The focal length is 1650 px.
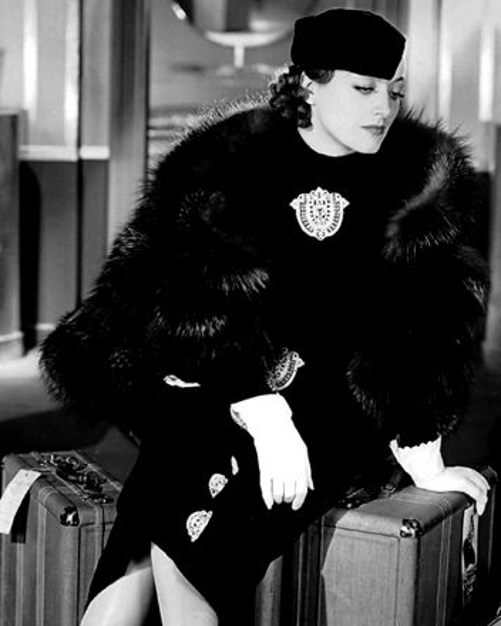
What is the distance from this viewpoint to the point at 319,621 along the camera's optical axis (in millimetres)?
2774

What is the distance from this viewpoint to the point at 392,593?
8.89 feet

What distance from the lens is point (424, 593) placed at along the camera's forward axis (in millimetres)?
2743

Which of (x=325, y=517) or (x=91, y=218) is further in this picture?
(x=91, y=218)

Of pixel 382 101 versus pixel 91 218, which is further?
pixel 91 218

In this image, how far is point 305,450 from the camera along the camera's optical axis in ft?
8.44

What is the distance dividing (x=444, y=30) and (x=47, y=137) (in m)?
1.70

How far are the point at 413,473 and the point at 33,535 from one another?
2.40 feet

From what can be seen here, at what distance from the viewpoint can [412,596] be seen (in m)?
2.70

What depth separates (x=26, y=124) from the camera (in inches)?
264

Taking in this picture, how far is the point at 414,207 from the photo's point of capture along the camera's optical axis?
271 cm

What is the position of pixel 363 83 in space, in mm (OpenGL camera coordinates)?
(180, 366, -2651)

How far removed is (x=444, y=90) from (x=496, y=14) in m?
0.37

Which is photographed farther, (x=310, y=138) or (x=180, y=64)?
(x=180, y=64)

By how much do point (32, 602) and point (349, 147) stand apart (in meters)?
1.06

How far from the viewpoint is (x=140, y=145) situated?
671cm

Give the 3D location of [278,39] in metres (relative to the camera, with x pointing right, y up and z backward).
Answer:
(0.13, 1.23, -7.49)

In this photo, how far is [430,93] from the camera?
22.8 ft

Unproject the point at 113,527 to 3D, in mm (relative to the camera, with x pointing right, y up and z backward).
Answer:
(-226, -352, -2713)

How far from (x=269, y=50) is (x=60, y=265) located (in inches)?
57.7

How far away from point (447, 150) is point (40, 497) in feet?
3.20
